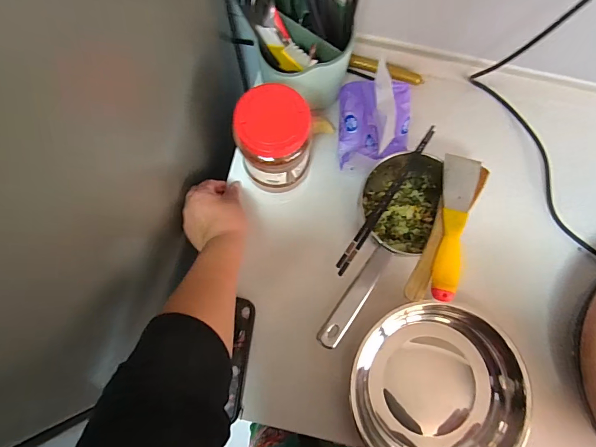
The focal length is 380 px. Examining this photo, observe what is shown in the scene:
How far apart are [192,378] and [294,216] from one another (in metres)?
0.308

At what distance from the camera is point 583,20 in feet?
2.345

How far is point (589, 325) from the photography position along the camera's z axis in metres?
0.492

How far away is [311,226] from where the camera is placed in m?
0.587

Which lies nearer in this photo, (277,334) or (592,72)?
(277,334)

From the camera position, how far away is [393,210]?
1.872 feet

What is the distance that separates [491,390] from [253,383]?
0.335 meters

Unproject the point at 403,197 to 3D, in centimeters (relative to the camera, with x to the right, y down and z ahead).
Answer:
(16.0, -4.0, 57.9)

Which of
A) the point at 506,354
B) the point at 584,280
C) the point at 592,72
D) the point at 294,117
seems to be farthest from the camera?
the point at 592,72

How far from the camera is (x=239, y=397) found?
52.9 centimetres

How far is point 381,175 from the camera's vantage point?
1.947ft

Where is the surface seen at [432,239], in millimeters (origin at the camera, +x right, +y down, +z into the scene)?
(175, 21, 499)

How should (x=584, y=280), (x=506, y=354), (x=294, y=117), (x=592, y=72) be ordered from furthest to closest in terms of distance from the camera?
1. (x=592, y=72)
2. (x=584, y=280)
3. (x=506, y=354)
4. (x=294, y=117)

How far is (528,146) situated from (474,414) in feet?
1.380

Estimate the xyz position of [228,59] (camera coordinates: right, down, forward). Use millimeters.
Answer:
(-119, -281, 654)

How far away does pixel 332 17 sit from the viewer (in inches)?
18.60

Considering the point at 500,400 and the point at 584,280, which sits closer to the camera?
the point at 500,400

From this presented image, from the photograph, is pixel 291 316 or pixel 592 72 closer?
pixel 291 316

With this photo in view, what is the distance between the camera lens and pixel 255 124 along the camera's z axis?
0.455m

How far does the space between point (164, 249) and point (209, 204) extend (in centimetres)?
10.5

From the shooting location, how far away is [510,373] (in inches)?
20.46

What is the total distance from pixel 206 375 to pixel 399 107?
0.453 metres

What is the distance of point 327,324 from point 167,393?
229 mm
